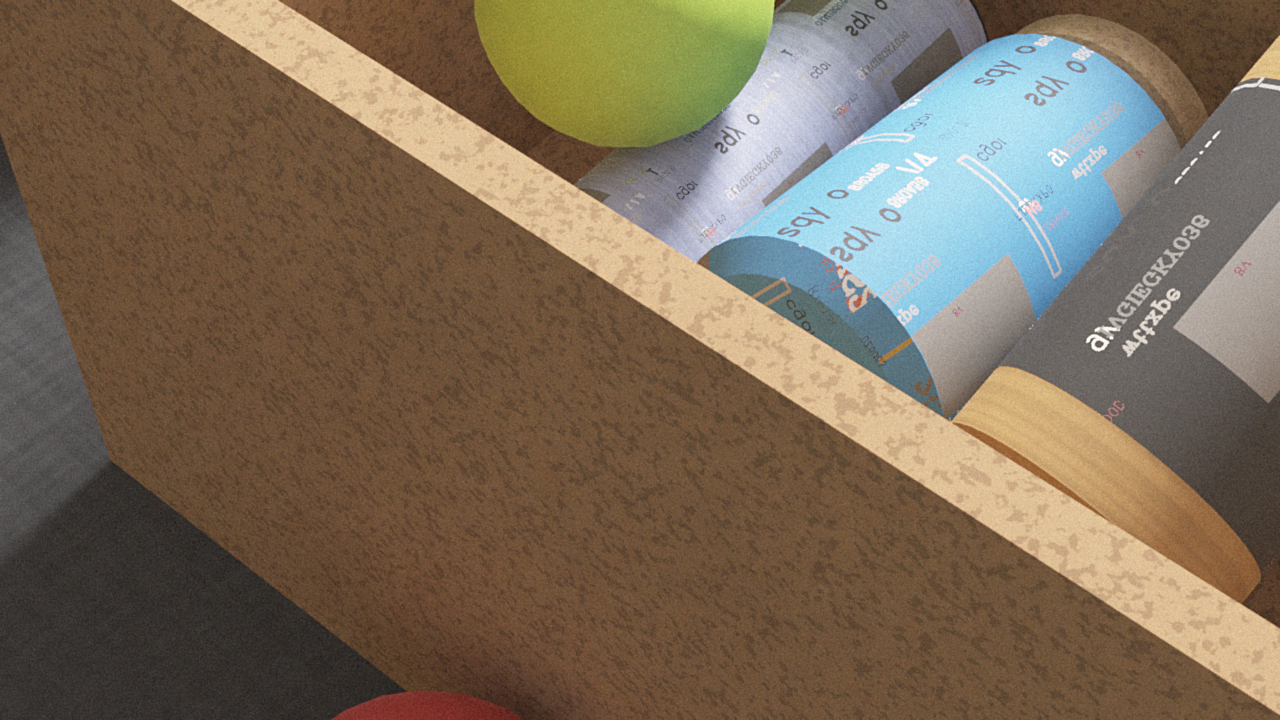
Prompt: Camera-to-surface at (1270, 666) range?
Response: 34.1 centimeters

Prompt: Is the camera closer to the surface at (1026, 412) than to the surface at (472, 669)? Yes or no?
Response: yes

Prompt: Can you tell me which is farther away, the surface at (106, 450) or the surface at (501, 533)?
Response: the surface at (106, 450)

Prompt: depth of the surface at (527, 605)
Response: 50.3 centimeters

